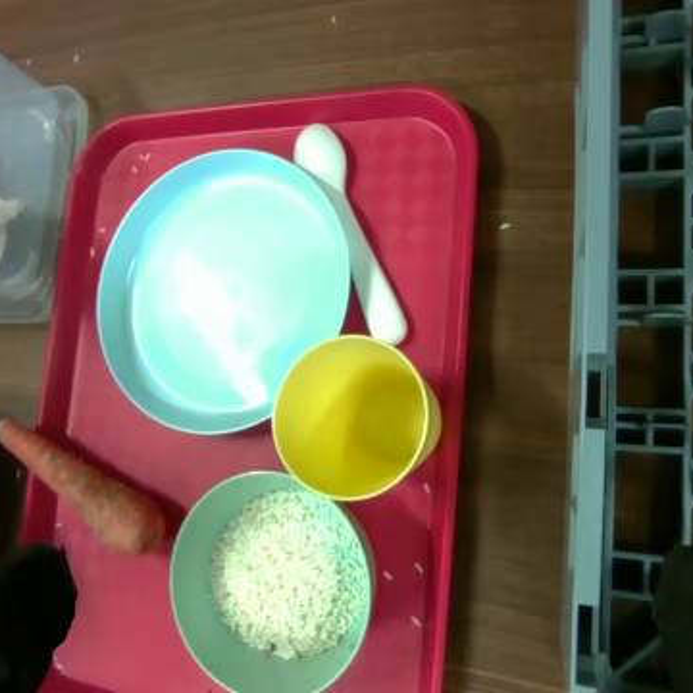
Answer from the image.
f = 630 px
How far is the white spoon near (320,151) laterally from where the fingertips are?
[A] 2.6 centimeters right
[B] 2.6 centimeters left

[B]

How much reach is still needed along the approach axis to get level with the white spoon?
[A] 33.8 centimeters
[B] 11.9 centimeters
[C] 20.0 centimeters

[A]

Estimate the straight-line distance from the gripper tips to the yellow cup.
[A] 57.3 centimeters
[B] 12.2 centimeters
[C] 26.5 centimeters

[C]

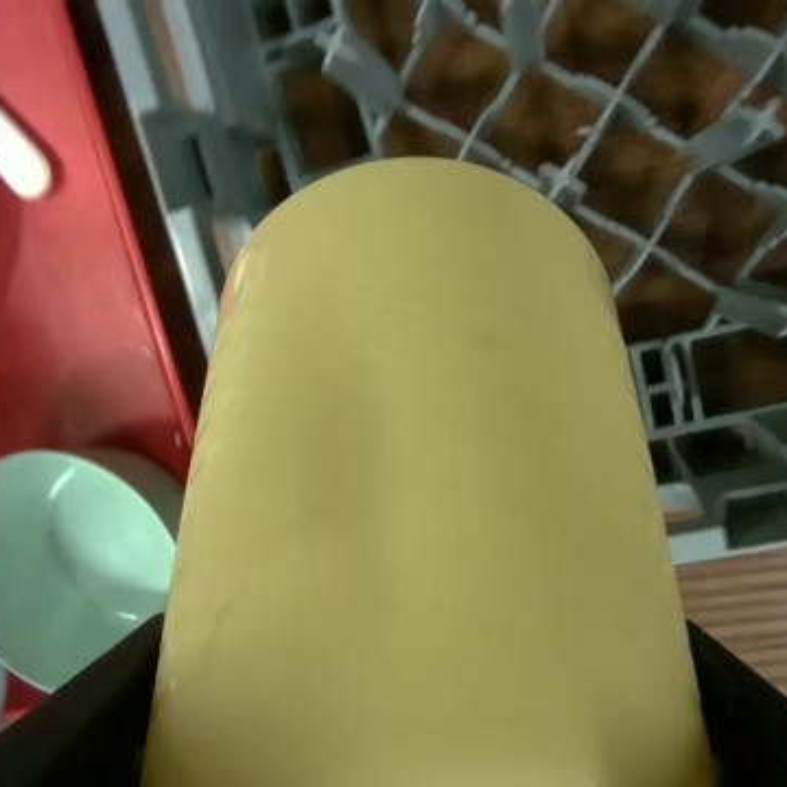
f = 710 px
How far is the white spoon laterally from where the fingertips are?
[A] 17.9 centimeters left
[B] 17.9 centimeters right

[A]

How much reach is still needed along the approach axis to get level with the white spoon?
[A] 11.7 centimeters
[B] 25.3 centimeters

[B]

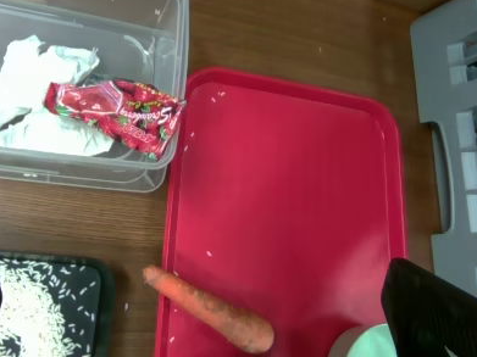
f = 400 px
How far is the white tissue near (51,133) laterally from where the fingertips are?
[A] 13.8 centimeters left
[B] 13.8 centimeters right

[A]

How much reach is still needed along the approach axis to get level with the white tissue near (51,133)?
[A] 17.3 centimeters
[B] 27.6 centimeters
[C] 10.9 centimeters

[B]

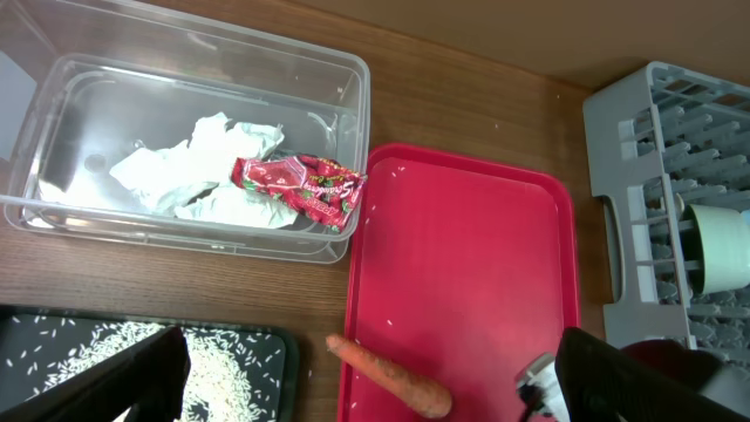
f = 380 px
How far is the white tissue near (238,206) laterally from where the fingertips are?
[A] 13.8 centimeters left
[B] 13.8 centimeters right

[A]

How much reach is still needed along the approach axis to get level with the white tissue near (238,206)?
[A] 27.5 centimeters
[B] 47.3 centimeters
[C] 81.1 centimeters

[A]

